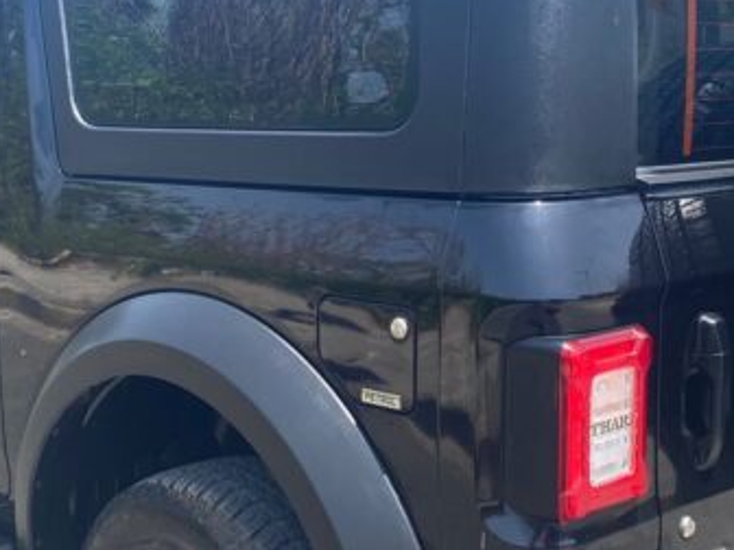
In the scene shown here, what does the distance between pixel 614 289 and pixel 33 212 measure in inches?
58.2

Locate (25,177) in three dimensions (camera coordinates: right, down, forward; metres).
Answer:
(-0.78, -0.22, 3.11)

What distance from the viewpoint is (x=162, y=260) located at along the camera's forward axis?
2708 millimetres

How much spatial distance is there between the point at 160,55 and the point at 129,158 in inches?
8.8

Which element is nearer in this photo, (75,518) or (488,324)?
(488,324)

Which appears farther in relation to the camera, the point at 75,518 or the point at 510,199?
the point at 75,518

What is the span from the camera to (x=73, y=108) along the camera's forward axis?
9.90ft

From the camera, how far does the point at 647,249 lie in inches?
88.2

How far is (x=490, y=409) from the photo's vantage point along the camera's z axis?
84.2 inches

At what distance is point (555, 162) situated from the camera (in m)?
2.18

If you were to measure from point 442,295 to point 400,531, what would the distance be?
0.41 meters

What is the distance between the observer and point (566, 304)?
210 centimetres

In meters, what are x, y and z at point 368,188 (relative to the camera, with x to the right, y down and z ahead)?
(0.00, -0.15, 2.37)

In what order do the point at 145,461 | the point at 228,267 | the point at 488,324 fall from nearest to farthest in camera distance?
the point at 488,324 < the point at 228,267 < the point at 145,461

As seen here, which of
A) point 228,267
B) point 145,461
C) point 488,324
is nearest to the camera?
point 488,324

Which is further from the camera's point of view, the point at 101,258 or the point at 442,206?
the point at 101,258

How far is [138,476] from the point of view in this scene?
3.10 m

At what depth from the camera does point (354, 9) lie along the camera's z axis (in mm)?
2442

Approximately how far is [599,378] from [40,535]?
5.04 ft

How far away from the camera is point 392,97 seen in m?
2.36

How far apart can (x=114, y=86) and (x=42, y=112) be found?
9.4 inches

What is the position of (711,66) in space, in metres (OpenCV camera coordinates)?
(0.63, -0.38, 2.48)

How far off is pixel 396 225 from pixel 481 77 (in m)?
0.28
